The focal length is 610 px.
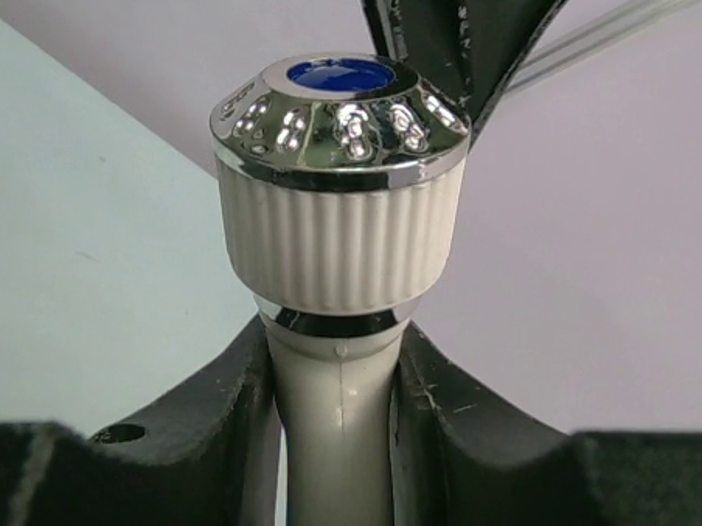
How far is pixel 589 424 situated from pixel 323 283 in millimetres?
665

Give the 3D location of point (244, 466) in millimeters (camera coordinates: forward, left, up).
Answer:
(81, 14, -27)

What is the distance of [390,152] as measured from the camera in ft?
0.283

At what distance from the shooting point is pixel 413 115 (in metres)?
0.092

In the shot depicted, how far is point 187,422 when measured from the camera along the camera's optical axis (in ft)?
0.264

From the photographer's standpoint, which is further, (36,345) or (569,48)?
(569,48)

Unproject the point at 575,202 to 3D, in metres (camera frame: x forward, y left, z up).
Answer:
(0.786, -0.289, 0.078)

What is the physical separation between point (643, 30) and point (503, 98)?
20.3cm

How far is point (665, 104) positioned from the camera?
77.5 centimetres

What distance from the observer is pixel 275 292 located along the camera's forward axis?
9.9 centimetres

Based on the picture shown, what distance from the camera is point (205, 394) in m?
0.091

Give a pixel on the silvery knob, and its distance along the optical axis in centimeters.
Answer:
[339, 124], 8.8 centimeters

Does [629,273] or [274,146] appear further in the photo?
[629,273]

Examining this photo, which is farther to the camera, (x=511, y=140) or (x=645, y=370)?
(x=511, y=140)

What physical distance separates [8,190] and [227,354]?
538 millimetres

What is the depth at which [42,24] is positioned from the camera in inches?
27.43

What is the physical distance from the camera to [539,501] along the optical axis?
42 millimetres
